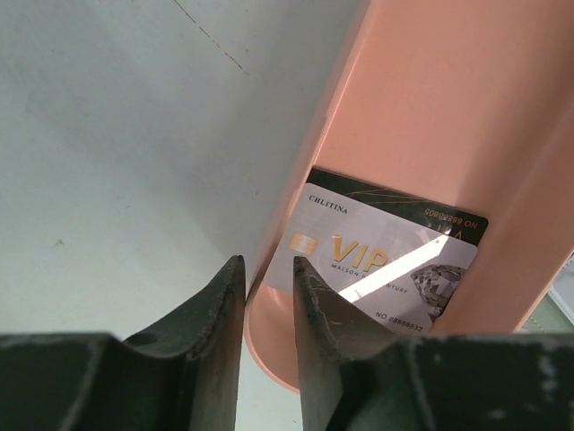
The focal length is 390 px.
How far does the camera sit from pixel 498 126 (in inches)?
6.24

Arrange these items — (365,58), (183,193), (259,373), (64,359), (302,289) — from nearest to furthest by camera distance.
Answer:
(64,359) < (302,289) < (365,58) < (183,193) < (259,373)

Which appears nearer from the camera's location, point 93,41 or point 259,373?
point 93,41

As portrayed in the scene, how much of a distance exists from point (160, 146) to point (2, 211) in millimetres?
86

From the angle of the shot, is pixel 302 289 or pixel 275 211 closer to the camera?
pixel 302 289

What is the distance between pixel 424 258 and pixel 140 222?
133mm

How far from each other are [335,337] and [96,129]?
14.4 centimetres

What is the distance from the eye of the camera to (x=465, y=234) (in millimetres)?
173

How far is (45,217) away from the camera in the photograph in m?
0.18

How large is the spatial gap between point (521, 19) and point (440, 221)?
8.2 cm

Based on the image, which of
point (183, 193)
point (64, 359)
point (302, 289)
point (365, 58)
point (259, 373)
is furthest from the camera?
point (259, 373)

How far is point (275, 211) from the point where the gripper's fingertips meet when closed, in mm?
33

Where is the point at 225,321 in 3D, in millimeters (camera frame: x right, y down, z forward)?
(-14, 23, 84)

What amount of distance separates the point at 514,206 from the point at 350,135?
0.08 metres

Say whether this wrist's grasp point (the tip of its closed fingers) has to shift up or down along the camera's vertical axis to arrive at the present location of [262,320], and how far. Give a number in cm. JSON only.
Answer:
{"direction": "down", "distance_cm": 2.8}

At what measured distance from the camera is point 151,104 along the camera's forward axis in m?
0.16

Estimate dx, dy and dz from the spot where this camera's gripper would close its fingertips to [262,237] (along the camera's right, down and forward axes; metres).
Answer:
(-0.005, -0.008, 0.032)

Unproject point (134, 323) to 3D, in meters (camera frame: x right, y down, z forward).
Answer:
(-0.081, 0.057, 0.200)

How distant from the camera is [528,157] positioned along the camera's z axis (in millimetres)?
162

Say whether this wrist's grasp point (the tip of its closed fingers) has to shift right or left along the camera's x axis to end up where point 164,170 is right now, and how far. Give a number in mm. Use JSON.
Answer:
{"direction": "left", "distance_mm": 48}

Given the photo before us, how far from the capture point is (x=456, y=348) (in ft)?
0.11

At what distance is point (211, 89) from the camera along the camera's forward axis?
0.520 ft

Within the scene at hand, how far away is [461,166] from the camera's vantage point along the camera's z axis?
0.16m

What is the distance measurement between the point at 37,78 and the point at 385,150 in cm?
14.9

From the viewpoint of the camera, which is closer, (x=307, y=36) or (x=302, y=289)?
(x=302, y=289)

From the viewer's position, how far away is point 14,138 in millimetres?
166

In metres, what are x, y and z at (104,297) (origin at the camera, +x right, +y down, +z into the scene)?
(-0.094, 0.042, 0.194)
